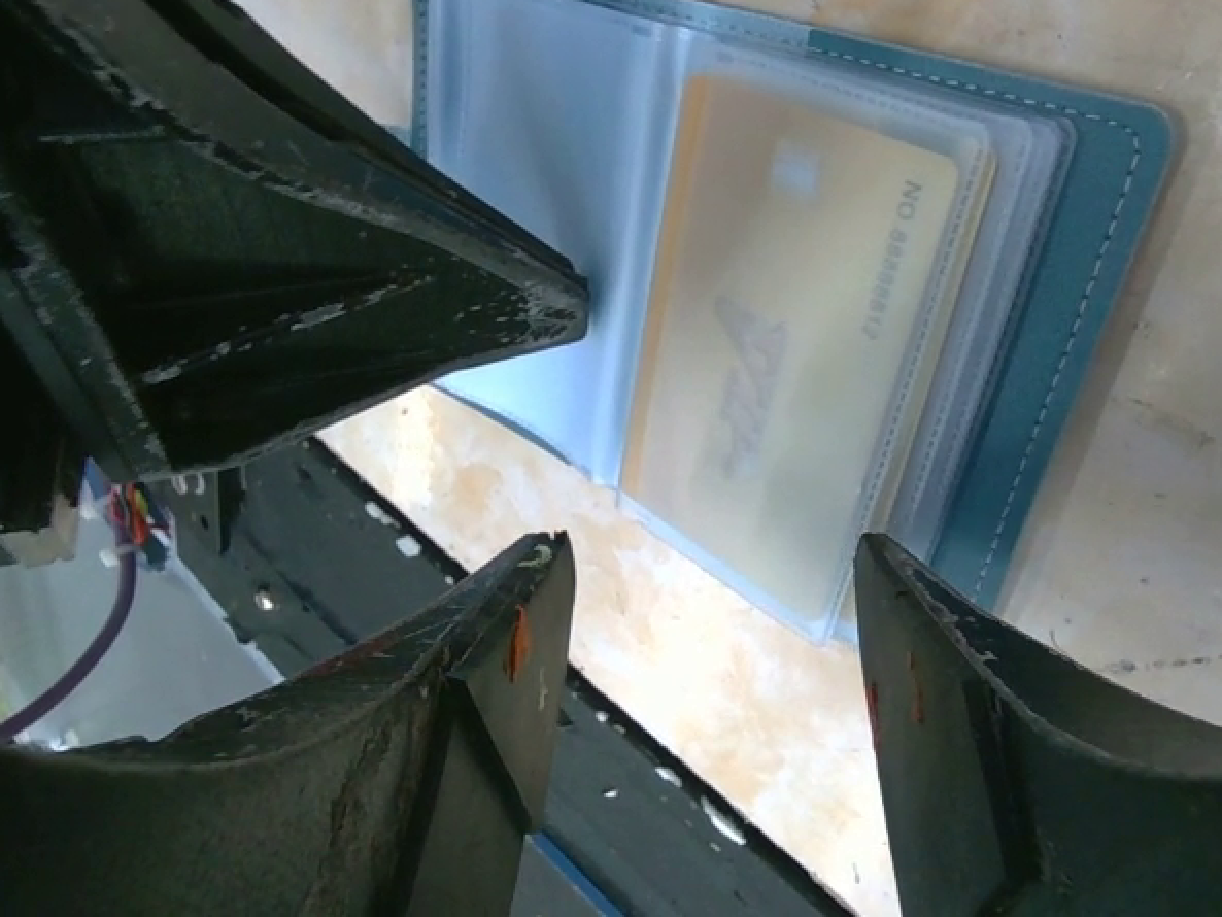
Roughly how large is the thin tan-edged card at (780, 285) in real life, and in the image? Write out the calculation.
True size ≈ 8.6 cm
Opposite edges: (706, 552), (829, 113)
Apparent size = √((829 − 706)² + (552 − 113)²) = 456 px
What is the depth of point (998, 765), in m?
0.073
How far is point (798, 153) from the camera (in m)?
0.145
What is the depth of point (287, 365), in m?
0.156
